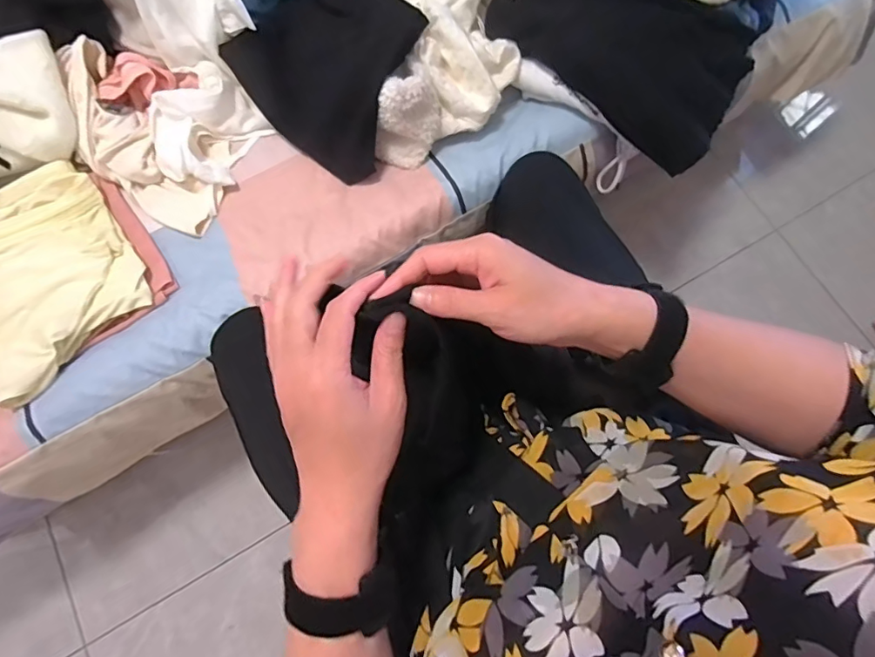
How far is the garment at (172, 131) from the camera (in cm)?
75.1
